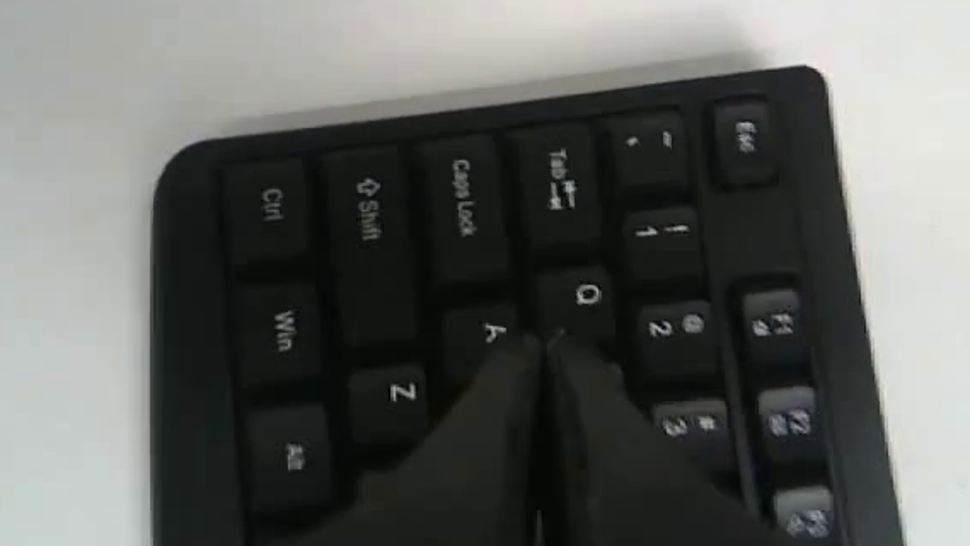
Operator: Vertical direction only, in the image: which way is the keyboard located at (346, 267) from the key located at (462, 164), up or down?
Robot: down
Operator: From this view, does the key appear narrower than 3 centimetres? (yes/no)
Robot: yes
